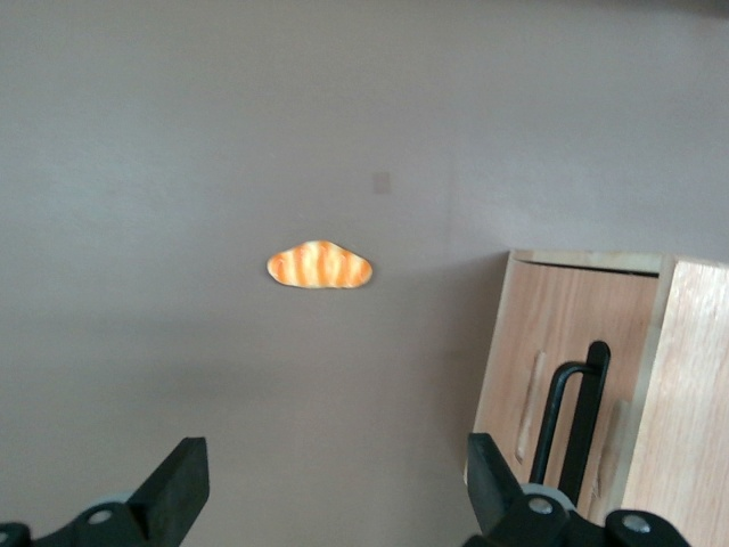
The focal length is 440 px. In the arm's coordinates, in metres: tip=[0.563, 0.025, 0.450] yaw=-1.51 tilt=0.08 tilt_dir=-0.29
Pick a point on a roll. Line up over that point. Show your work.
Roll: at (320, 263)
Going straight down, the gripper lands at: (348, 287)
Error right in the picture ≈ -0.035 m
Error up in the picture ≈ 0.036 m
Picture right, in the arm's axes = (cos(yaw), sin(yaw)) = (cos(-1.51), sin(-1.51)) = (0.061, -0.998)
Picture up, in the arm's axes = (-sin(yaw), cos(yaw)) = (0.998, 0.061)
Move = error right · picture right + error up · picture up = -0.035 · (0.061, -0.998) + 0.036 · (0.998, 0.061) = (0.034, 0.037) m
New position = tip + move = (0.563, 0.025) + (0.034, 0.037) = (0.597, 0.062) m
Distance to move = √(0.034² + 0.037²) = 0.050 m
Lined up already (within 0.02 m)? 0.050 ≥ 0.02, so no
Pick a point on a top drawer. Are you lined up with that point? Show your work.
Top drawer: at (623, 382)
Going straight down, the gripper lands at: (348, 287)
Error right in the picture ≈ 0.206 m
Error up in the picture ≈ -0.040 m
Picture right, in the arm's axes = (cos(yaw), sin(yaw)) = (cos(-1.51), sin(-1.51)) = (0.061, -0.998)
Picture up, in the arm's axes = (-sin(yaw), cos(yaw)) = (0.998, 0.061)
Move = error right · picture right + error up · picture up = 0.206 · (0.061, -0.998) + (-0.040) · (0.998, 0.061) = (-0.027, -0.208) m
New position = tip + move = (0.563, 0.025) + (-0.027, -0.208) = (0.536, -0.183) m
Distance to move = √((-0.027)² + (-0.208)²) = 0.210 m
Lined up (within 0.02 m)? 0.210 ≥ 0.02, so no
